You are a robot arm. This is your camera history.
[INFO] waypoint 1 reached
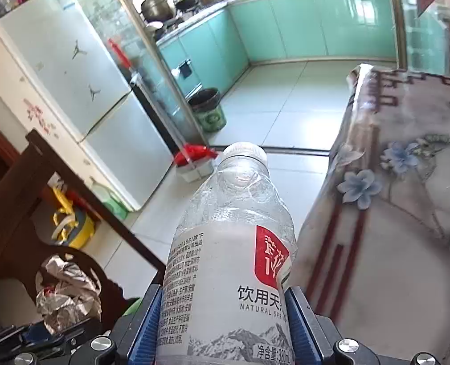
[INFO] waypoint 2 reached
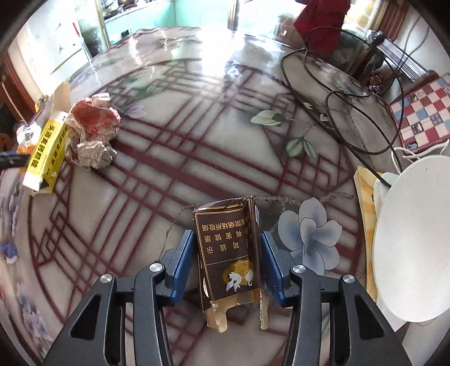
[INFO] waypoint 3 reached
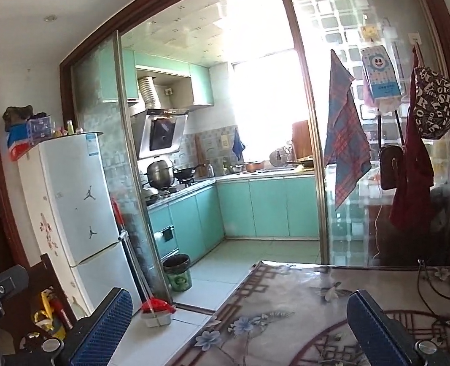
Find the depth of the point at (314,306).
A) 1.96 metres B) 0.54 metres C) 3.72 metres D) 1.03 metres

B)

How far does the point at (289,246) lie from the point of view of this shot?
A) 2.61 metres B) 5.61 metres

A)

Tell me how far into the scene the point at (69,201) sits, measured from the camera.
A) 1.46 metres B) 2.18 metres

A)

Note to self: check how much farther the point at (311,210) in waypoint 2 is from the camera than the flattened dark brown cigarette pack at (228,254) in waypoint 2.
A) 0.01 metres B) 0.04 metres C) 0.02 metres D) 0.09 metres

B)

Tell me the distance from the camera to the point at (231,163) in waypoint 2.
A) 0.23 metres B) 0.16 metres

B)

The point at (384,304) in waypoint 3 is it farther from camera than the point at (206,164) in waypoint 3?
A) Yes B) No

B)

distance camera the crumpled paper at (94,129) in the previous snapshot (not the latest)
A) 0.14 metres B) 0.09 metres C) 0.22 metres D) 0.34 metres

A)

